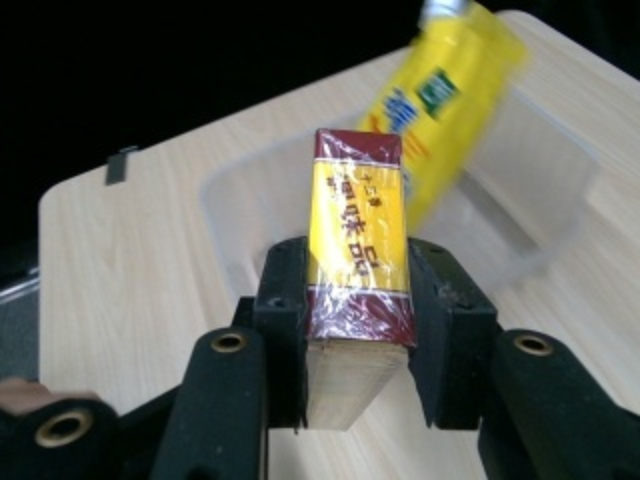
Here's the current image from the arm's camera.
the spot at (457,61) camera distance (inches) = 9.2
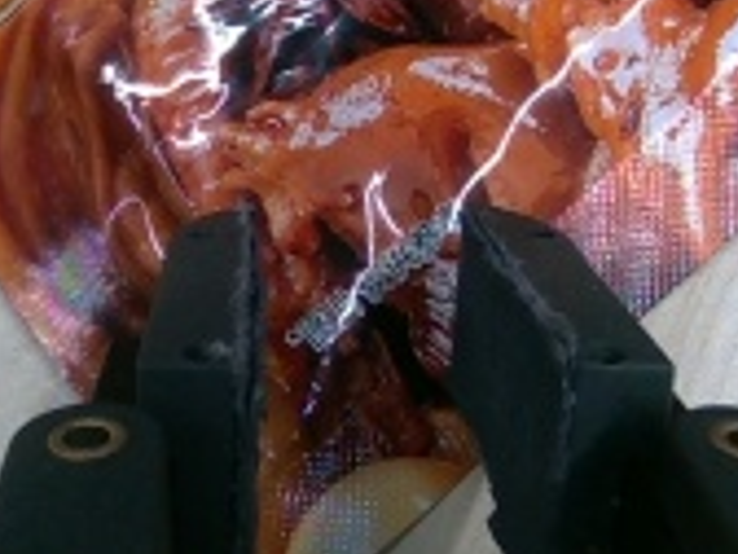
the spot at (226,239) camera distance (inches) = 3.4
